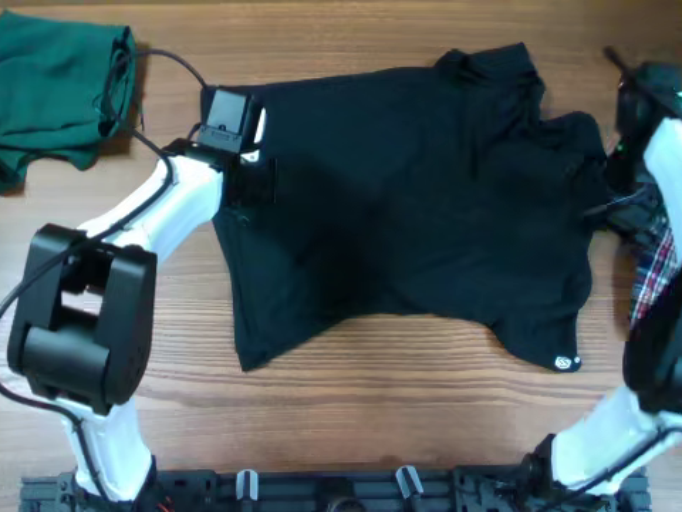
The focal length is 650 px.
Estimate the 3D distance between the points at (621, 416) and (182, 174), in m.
0.449
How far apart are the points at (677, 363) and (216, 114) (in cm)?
50.4
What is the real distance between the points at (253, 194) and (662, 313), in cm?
50.8
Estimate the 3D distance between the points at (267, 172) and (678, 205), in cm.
47.4
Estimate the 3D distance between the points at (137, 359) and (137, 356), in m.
0.003
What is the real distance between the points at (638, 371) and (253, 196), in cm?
50.2
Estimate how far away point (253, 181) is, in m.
0.818
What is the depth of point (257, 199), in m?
0.844
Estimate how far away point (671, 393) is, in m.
0.492
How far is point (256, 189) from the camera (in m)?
0.843
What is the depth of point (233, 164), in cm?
68.0
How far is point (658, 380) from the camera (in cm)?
48.4
